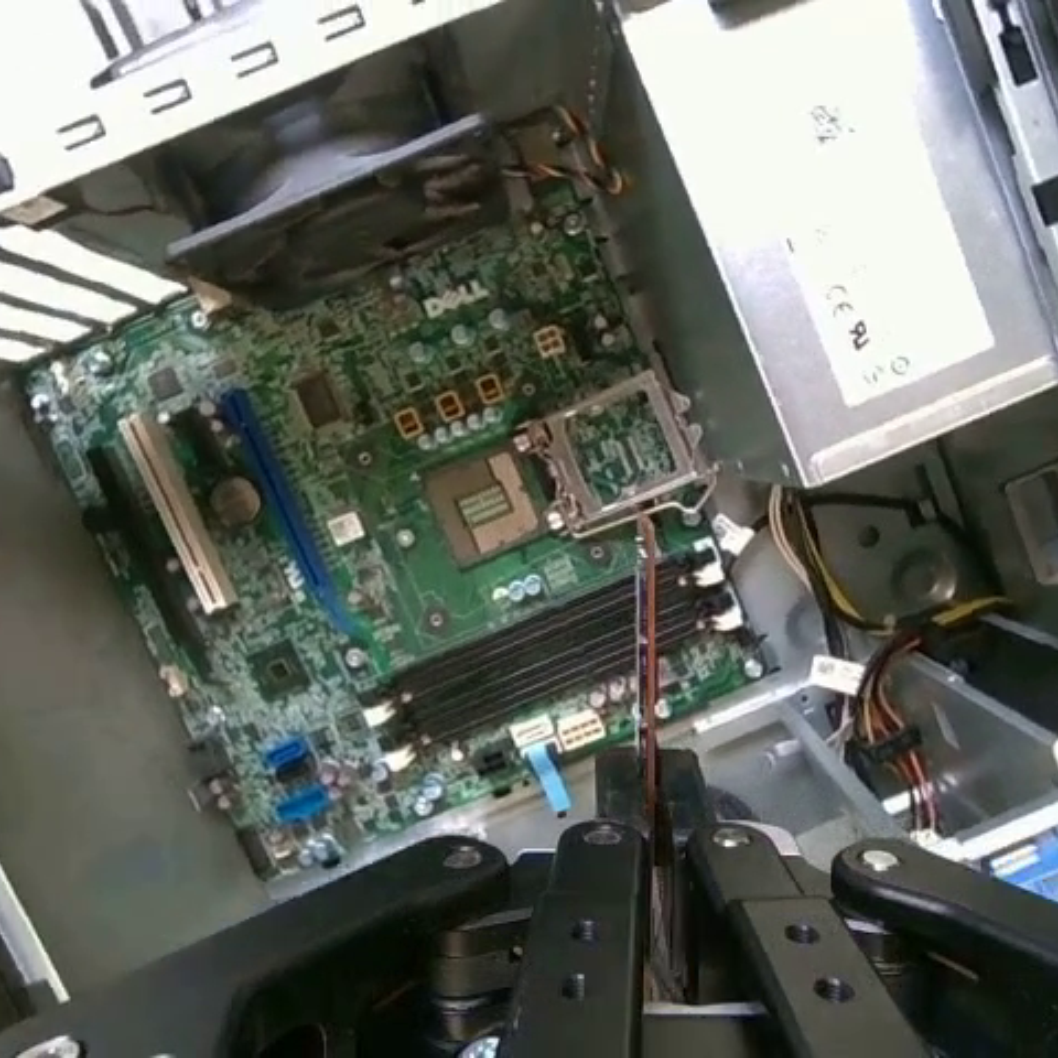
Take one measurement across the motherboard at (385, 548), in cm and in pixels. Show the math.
True size ≈ 24.6 cm
Opposite edges: (150, 647), (685, 423)
Size in the image = √((685 - 150)² + (647 - 423)²) = 580 px
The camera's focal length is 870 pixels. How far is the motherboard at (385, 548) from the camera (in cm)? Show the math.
Depth = focal length · true size / size in the image = 870 · 24.6 / 580 = 36.9 cm
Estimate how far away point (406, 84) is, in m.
0.223
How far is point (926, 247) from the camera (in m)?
0.225
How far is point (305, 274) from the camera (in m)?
0.285
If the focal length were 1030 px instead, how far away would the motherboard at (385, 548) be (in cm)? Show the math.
Depth = focal length · true size / size in the image = 1030 · 24.6 / 580 = 43.7 cm
